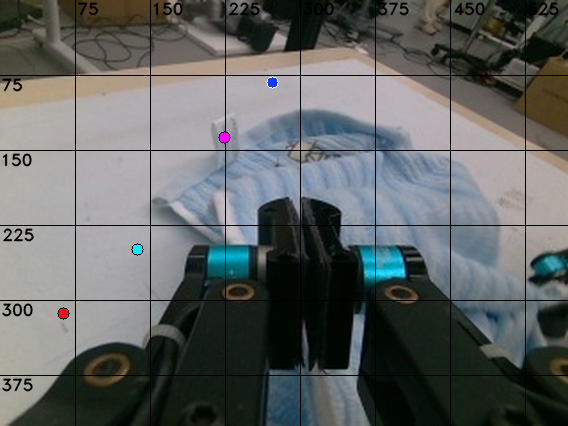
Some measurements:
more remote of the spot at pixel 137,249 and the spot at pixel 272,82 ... The spot at pixel 272,82
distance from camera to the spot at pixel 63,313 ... 172 mm
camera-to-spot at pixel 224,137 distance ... 264 mm
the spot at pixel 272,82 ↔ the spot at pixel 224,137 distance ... 199 mm
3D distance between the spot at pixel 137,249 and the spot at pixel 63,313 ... 52 mm
